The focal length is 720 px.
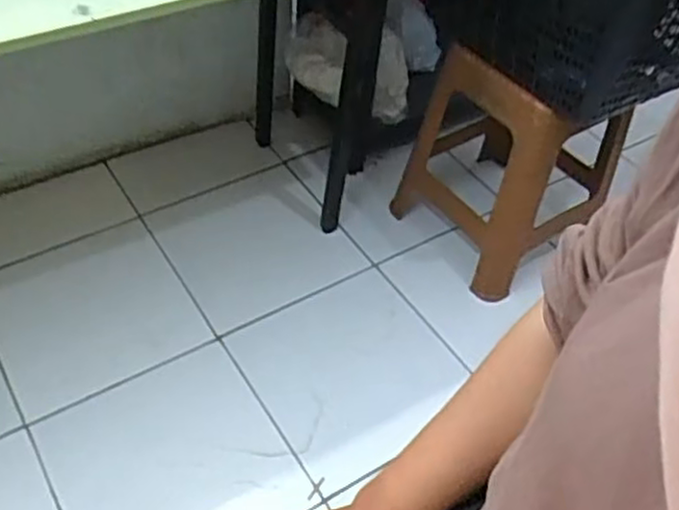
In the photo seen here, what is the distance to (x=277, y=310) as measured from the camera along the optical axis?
1620 mm

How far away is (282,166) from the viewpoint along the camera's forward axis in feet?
6.376

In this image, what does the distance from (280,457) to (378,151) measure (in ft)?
3.050

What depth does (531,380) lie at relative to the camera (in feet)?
1.349

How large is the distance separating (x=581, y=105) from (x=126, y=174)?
111.8 centimetres

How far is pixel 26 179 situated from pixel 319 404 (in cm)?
93.3

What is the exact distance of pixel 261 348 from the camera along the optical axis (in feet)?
5.076

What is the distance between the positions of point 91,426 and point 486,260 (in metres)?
0.911

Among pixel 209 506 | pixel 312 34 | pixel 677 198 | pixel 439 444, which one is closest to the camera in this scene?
pixel 677 198

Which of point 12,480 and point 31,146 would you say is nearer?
point 12,480

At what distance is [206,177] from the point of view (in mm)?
1870

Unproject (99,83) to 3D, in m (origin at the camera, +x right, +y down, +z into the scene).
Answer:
(-0.570, -0.405, 1.662)

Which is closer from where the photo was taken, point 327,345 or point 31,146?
point 327,345

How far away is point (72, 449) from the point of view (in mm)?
1319

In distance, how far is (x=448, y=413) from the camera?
17.59 inches

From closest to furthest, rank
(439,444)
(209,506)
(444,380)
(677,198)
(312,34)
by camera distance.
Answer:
(677,198) → (439,444) → (209,506) → (444,380) → (312,34)

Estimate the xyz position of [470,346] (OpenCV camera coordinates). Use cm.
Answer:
(28.6, 20.3, 161.0)

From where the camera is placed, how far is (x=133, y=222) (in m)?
1.738

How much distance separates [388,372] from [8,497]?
779 millimetres

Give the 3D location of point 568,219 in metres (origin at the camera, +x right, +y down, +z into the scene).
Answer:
(0.494, -0.077, 1.593)

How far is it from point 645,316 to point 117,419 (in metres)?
1.293

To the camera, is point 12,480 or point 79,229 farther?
point 79,229

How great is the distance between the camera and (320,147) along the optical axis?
201.5 cm
